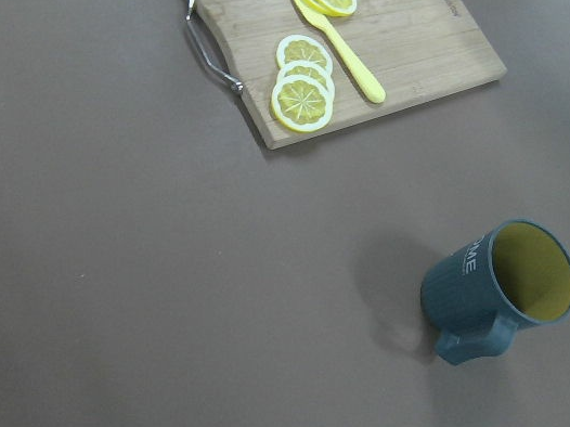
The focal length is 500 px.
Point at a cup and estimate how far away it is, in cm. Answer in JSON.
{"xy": [509, 282], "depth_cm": 44.5}
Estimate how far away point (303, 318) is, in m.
0.405
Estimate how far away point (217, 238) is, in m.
0.406
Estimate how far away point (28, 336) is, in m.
0.334
